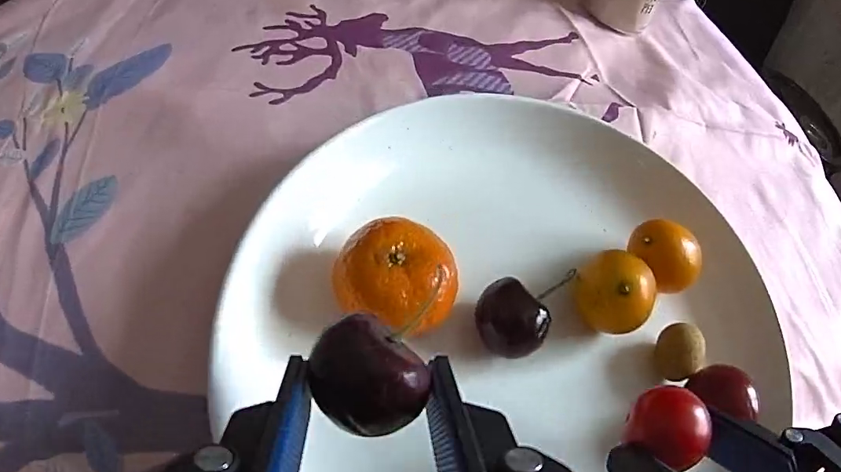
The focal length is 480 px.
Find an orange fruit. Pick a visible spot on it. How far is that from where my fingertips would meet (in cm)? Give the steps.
Where the fingertips would meet: pixel (365, 371), depth ~ 13.1 cm
Orange fruit: pixel (394, 270), depth ~ 16.2 cm
Ahead = object depth - fingertip depth = 16.2 - 13.1 = 3.1 cm
Right of the fingertips ~ 1.0 cm
Down from the fingertips ~ -2.7 cm
Total distance = sqrt(ahead**2 + right**2 + down**2) = sqrt(3.1**2 + 1.0**2 + (-2.7)**2) = 4.2 cm
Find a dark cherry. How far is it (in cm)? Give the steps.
Position in the image: (367, 379)
Opposite edges: (319, 336), (411, 420)
Apparent size = sqrt((411 - 319)**2 + (420 - 336)**2) = 125 px
Actual size ~ 2.9 cm
Distance = focal length * actual size / apparent size = 480 * 2.9 / 125 = 11.1 cm
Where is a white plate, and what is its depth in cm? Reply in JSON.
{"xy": [524, 185], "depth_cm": 22.3}
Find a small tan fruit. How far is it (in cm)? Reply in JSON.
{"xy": [681, 344], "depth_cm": 17.1}
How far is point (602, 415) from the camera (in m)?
0.175
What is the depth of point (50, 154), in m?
0.223
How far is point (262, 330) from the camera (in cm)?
16.3
